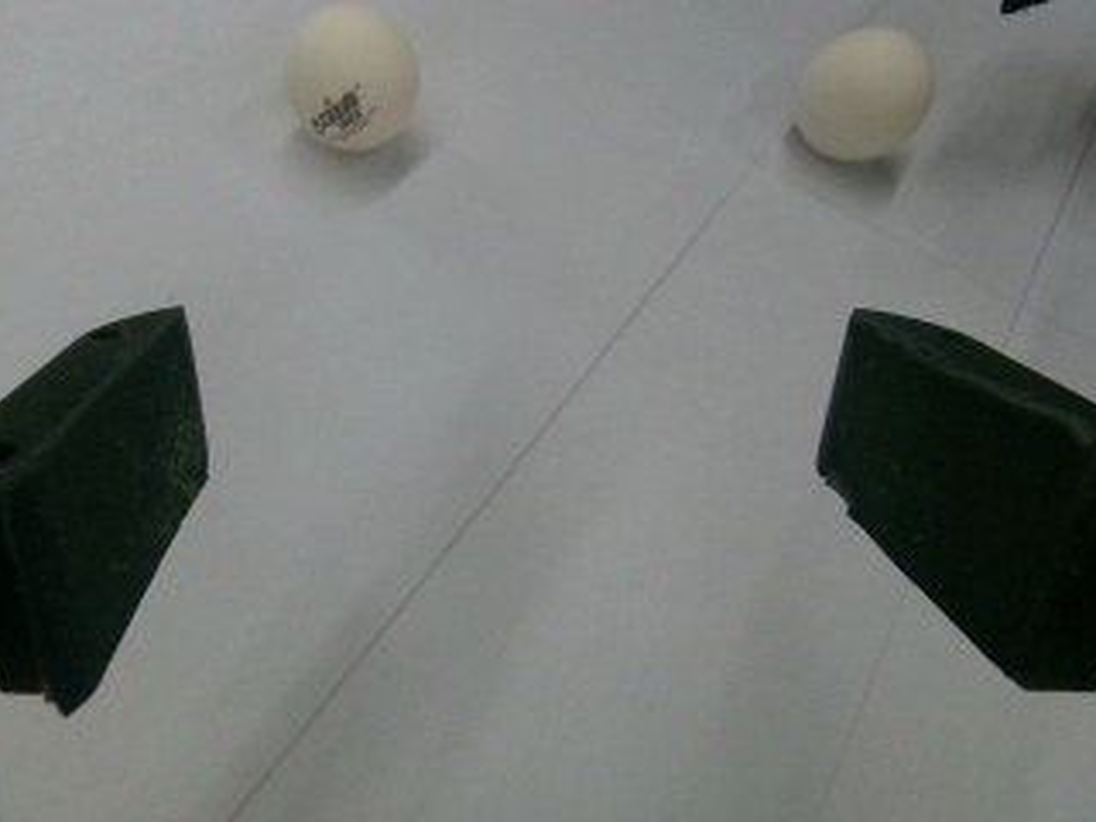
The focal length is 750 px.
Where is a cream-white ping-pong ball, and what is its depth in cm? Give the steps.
Position in the image: (351, 70)
Edge pixels: (285, 77), (416, 77)
Span in pixels = 416 - 285 = 131 px
Real span: about 3.6 cm
Depth = focal length * real span / span in pixels = 750 * 3.6 / 131 = 20.6 cm
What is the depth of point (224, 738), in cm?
14.3
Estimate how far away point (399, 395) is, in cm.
18.7
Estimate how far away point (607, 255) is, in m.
0.22
